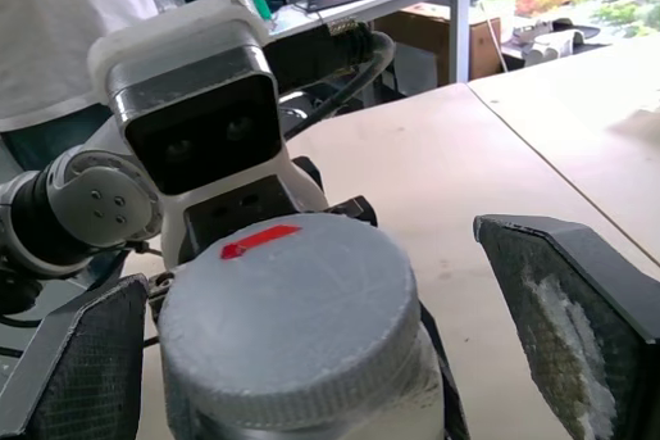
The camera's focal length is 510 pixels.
Question: Which sits further from the lens, the ribbed grey lid at pixel 285,335 or the red strip label at pixel 233,249?
a. the ribbed grey lid b. the red strip label
Answer: b

Question: need width of the ribbed grey lid at pixel 285,335
a. 2.9 inches b. 1.0 inches c. 1.7 inches d. 0.6 inches
Answer: c

